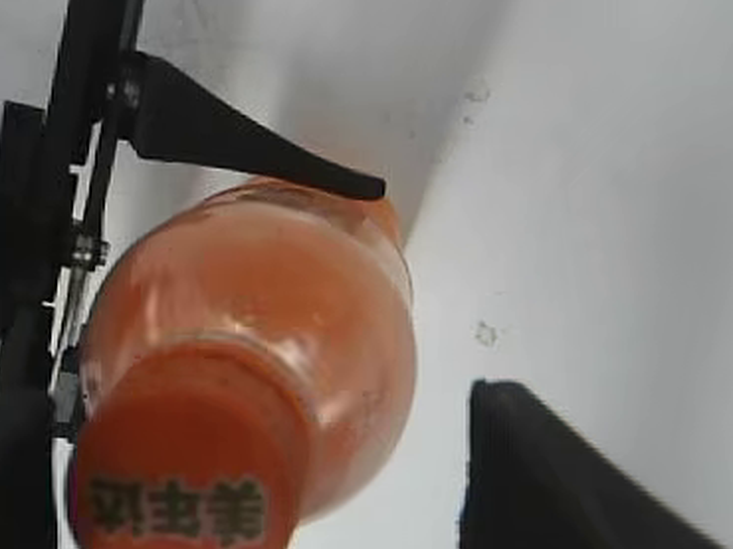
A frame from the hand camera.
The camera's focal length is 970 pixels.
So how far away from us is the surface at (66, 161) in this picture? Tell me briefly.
The camera sees the surface at (66, 161) at a depth of 223 mm.

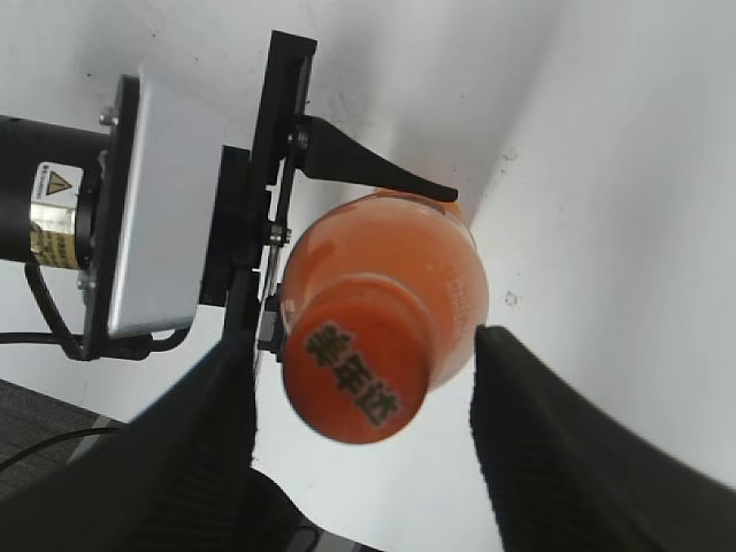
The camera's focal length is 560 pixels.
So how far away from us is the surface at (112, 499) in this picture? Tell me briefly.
The camera sees the surface at (112, 499) at a depth of 65 mm.

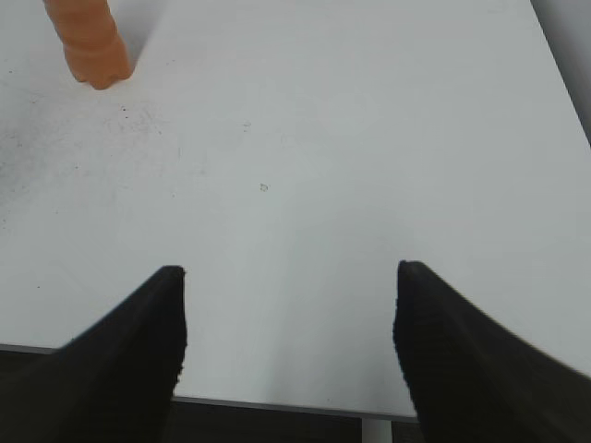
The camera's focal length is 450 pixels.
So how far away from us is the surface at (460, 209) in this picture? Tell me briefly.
The camera sees the surface at (460, 209) at a depth of 398 mm.

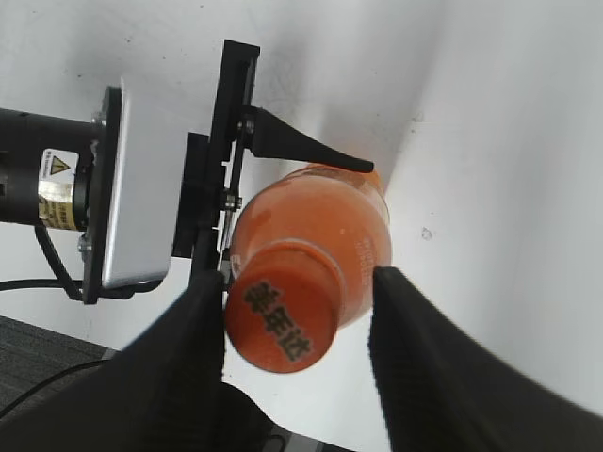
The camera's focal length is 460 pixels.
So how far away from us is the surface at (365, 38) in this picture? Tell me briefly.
The camera sees the surface at (365, 38) at a depth of 328 mm.

